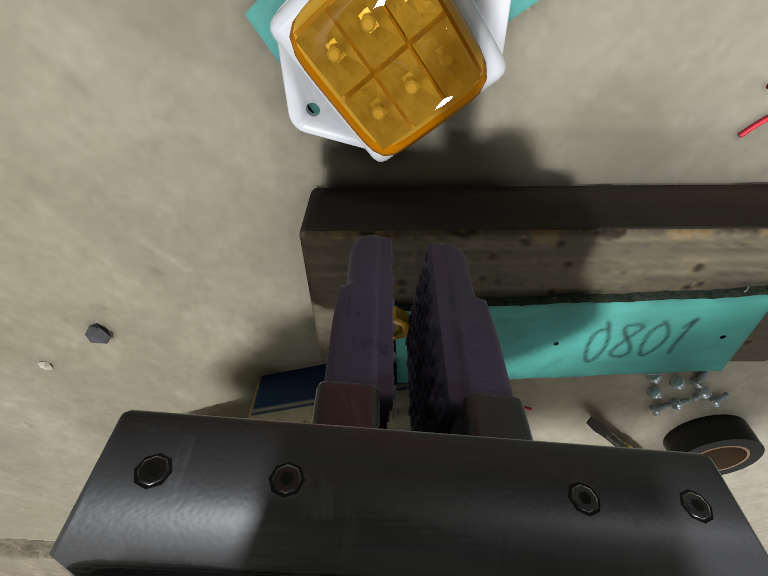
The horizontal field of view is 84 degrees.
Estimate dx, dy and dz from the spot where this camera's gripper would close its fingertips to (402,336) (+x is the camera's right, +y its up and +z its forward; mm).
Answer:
(1, -16, 8)

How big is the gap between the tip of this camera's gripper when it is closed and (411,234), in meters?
0.029

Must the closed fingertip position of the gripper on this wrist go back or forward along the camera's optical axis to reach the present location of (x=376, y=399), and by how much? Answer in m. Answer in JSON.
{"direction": "back", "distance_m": 0.054}

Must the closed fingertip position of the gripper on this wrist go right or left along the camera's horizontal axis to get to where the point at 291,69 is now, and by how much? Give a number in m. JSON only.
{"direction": "left", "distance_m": 0.035}

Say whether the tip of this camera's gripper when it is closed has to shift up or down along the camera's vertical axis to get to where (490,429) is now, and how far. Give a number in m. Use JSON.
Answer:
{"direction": "down", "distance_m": 0.025}

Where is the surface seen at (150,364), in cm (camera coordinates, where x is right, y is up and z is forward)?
(-14.1, -4.6, 25.8)

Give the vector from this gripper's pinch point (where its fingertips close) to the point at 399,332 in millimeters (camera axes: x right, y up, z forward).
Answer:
(0, -14, 8)

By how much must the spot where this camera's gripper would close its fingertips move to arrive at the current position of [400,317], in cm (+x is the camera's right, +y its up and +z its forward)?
(0.0, -0.9, 0.4)

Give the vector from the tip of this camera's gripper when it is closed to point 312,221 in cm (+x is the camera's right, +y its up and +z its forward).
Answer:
(-3.1, 2.5, 2.5)

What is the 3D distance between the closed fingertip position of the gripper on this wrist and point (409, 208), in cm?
4.4

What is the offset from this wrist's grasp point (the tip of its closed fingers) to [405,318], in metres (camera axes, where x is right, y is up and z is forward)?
(0.002, -0.010, 0.005)

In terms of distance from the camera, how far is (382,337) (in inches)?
3.55

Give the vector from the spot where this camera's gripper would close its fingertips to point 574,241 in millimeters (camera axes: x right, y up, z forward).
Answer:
(63, 17, 21)

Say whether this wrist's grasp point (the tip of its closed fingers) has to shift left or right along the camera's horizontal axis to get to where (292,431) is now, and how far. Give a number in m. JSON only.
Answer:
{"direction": "left", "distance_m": 0.019}

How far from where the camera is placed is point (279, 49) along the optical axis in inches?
5.36

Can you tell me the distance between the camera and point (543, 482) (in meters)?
0.064

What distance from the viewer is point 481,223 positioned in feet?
0.505
